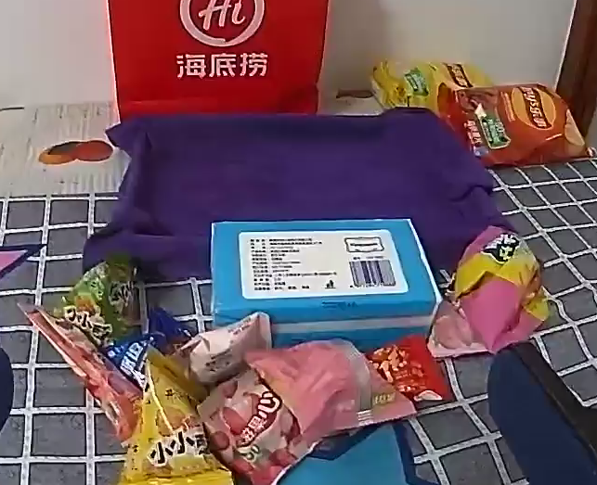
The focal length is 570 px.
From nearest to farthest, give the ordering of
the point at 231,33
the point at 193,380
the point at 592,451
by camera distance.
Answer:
the point at 592,451 → the point at 193,380 → the point at 231,33

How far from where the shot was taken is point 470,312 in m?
0.410

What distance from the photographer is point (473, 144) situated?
1.991 feet

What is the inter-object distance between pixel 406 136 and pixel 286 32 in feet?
0.580

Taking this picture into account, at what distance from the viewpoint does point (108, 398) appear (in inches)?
13.76

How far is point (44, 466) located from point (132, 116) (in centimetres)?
39.8

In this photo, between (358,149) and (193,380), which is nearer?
(193,380)

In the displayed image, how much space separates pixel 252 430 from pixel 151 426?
63mm

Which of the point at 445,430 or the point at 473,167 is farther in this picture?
the point at 473,167

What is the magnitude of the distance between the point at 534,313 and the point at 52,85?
604 mm

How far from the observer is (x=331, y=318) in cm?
38.8

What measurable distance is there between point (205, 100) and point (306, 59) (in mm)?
118

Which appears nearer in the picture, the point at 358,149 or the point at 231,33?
the point at 231,33

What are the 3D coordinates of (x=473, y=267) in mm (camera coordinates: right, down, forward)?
(133, 21, 422)

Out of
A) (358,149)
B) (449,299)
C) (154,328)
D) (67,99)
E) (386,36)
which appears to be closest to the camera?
(154,328)

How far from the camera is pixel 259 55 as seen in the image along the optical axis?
0.575m

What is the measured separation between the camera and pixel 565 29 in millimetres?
802

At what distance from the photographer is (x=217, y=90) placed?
59.3 cm

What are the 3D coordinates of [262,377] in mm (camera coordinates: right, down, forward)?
(-22, 86, 357)

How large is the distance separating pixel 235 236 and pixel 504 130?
1.218 ft

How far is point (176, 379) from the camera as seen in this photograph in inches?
13.32

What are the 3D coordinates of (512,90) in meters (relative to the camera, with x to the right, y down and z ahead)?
(0.262, -0.178, 0.642)

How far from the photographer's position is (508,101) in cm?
63.5
